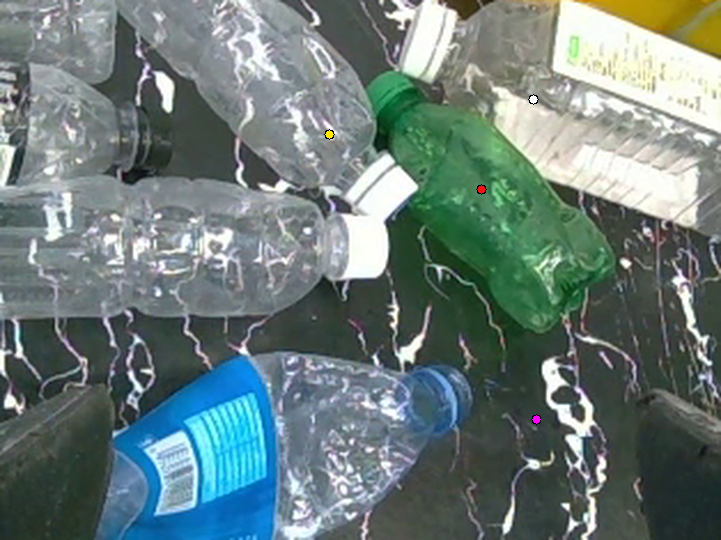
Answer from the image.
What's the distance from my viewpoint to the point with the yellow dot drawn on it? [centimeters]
About 43.6 cm.
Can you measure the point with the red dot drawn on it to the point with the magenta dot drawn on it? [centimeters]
About 11.9 cm.
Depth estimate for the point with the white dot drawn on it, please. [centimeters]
About 45.9 cm.
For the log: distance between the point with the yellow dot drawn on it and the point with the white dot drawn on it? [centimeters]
About 10.9 cm.
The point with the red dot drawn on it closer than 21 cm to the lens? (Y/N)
N.
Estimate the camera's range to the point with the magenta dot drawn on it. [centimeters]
About 45.0 cm.
